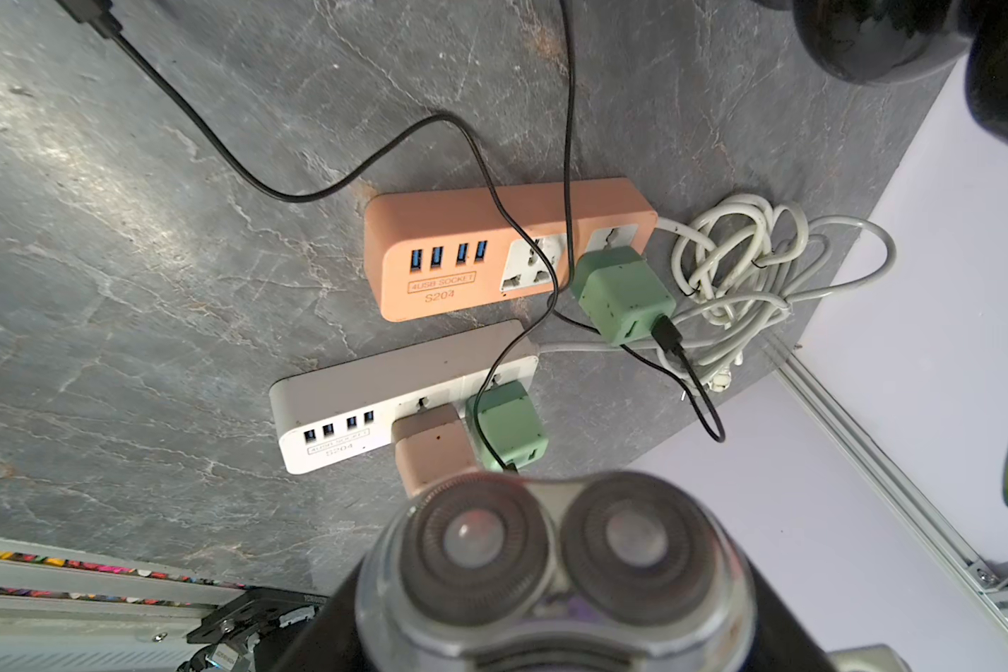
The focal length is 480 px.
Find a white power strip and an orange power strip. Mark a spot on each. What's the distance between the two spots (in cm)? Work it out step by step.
White power strip: at (338, 407), depth ~ 26.2 cm
Orange power strip: at (446, 256), depth ~ 21.8 cm
Difference in the image plane ~ 10.1 cm
Depth difference = 26.2 - 21.8 = 4.4 cm
Distance = sqrt(difference in the image plane**2 + depth difference**2) = sqrt(10.1**2 + 4.4**2) = 11.0 cm
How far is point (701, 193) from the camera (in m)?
0.339
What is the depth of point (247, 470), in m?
0.304
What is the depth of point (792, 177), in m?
0.383
